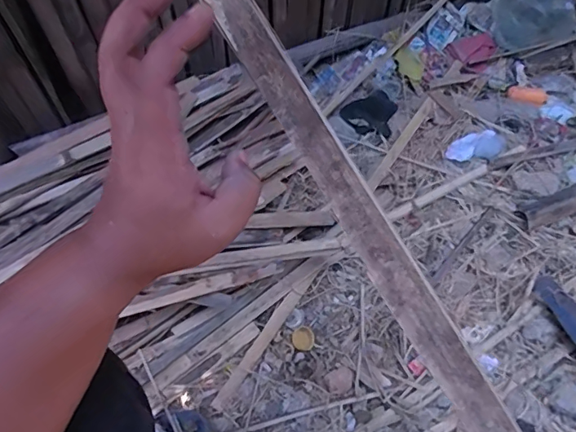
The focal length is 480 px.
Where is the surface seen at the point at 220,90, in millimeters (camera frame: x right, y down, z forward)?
(-130, -243, 918)

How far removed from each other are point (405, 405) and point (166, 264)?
57.3 cm

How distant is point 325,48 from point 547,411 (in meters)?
0.829

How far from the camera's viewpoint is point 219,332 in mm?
783

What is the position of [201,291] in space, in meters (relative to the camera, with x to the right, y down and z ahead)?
(-0.135, 0.117, 0.737)

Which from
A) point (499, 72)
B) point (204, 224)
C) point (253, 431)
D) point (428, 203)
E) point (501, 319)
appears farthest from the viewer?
point (499, 72)

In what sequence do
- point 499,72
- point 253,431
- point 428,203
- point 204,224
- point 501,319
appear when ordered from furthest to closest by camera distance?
point 499,72, point 428,203, point 501,319, point 253,431, point 204,224

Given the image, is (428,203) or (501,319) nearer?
(501,319)

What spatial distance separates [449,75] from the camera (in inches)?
42.64

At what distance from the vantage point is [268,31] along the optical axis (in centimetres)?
30.6

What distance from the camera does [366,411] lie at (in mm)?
729

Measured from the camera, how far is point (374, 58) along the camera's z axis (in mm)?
1105

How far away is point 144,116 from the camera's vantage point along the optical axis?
0.801 ft

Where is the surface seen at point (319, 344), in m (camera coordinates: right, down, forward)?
(0.053, 0.216, 0.800)

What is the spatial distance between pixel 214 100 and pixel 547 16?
0.835 metres

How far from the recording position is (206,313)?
31.42 inches

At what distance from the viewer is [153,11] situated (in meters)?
0.251

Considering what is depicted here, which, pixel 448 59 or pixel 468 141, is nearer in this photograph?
pixel 468 141

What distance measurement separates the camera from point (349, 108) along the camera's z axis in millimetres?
1037

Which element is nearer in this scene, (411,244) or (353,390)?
(353,390)

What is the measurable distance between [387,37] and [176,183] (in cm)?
100.7

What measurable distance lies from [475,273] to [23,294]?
0.747 metres

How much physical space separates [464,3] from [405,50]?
0.737 ft
